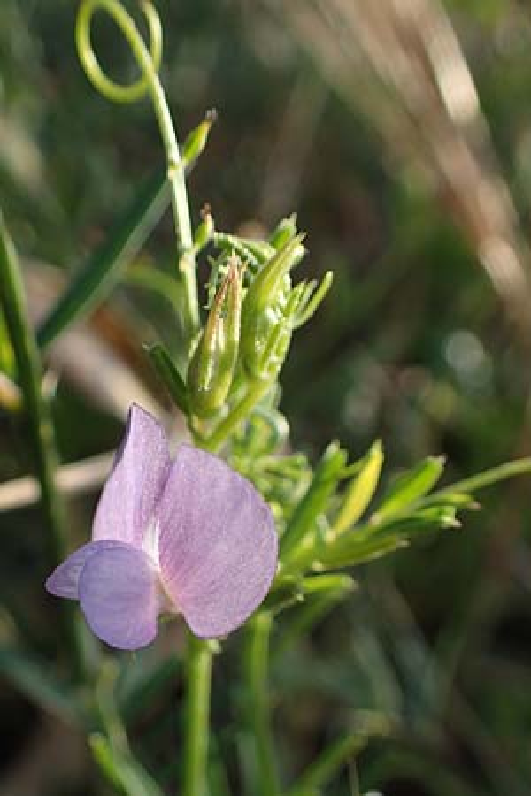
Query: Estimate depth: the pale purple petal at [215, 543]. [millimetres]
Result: 155 millimetres
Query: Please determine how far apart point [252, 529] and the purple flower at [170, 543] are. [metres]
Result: 0.008 metres
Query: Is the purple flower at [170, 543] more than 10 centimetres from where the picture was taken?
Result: yes
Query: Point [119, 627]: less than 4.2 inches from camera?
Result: no
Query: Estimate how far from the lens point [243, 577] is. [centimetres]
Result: 15.5 centimetres
